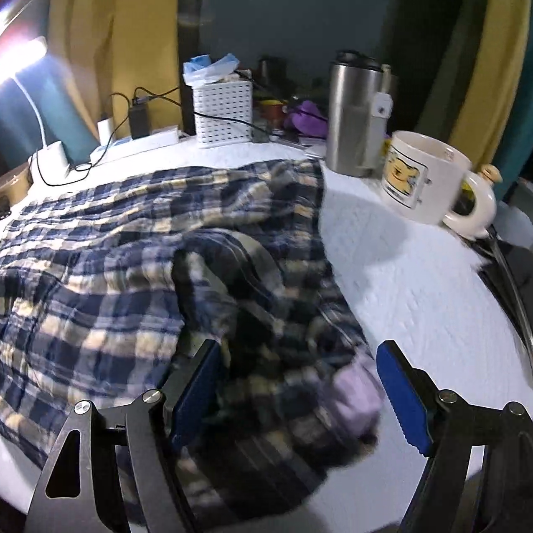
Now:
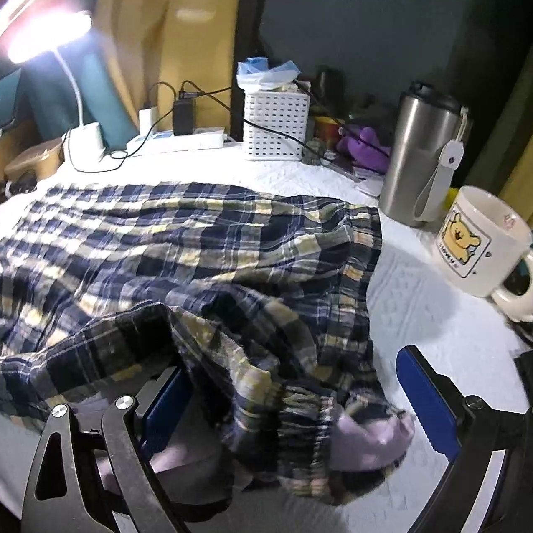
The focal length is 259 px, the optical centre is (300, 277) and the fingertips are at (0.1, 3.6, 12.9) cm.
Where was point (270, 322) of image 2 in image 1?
[240, 248]
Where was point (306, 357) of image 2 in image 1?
[272, 281]
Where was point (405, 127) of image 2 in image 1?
[336, 90]
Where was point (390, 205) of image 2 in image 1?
[336, 162]
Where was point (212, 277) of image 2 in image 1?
[183, 231]
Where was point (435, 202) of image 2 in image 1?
[375, 150]
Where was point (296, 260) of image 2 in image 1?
[252, 202]
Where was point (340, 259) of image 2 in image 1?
[289, 197]
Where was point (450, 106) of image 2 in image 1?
[373, 65]
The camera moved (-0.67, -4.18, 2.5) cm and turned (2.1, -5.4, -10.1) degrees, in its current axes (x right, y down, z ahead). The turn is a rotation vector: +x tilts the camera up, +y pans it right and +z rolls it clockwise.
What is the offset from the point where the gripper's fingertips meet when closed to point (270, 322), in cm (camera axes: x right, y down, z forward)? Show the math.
Same point in image 1: (240, 248)
Lens distortion: small
Corrected for the turn = (240, 248) rotated by (-2.1, 5.4, 10.1) degrees = (270, 250)
Shift in y = 250 - 322 = -72 px
Pixels from centre = 250 - 277 = -27 px
Depth = (focal length * move down - pixels from centre * move ahead) / shift = (259 * (-4.18) - (-27) * 2.5) / (-72) = (-1082.62 - (-67.5)) / (-72) = -1015.12 / (-72) = 14.1 cm
Right of the camera = (x - centre x) * depth / focal length = (270 - 300) * 14.1 / 259 = -1.6 cm
Down from the camera = (y - centre y) * depth / focal length = (322 - 277) * 14.1 / 259 = 2.4 cm
Offset = (right, down, depth) - fingertips = (-1.6, 2.4, 14.1) - (0.1, 3.6, 12.9) = (-1.7, -1.2, 1.2) cm
Would the fingertips close on that exact spot? maybe
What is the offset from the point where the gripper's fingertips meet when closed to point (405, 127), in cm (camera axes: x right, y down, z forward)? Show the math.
Same point in image 1: (336, 90)
Lens distortion: too large to triangulate
Estimated depth: about 22.6 cm
Right of the camera: about 11.3 cm
Down from the camera: about -16.2 cm
Offset = (right, down, depth) - fingertips = (11.3, -16.2, 22.6) - (0.1, 3.6, 12.9) = (11.2, -19.8, 9.7) cm
Would the fingertips close on that exact spot? no
